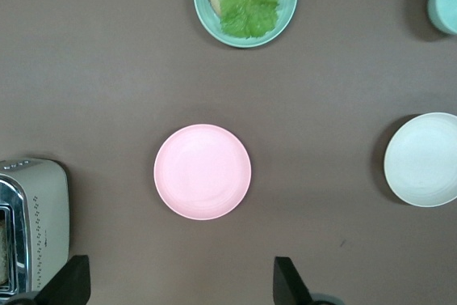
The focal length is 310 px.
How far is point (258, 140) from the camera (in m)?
0.66
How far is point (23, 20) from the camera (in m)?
0.62
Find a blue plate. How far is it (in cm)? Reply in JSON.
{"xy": [210, 15], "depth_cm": 61.2}
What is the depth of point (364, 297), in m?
0.71
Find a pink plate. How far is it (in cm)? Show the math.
Position in the image: (203, 163)
Opposite edges: (154, 172), (250, 172)
Apparent size = 250 − 154 = 96 px
True size ≈ 19.9 cm
Distance = focal length × true size ÷ apparent size = 310 × 19.9 ÷ 96 = 64.3 cm
